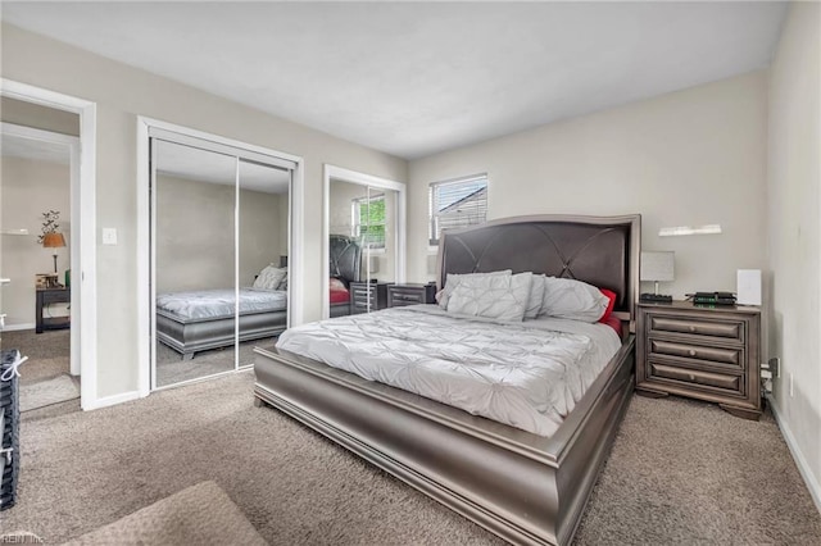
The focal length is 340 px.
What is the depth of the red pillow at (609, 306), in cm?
301.2
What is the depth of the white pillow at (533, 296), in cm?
299.0
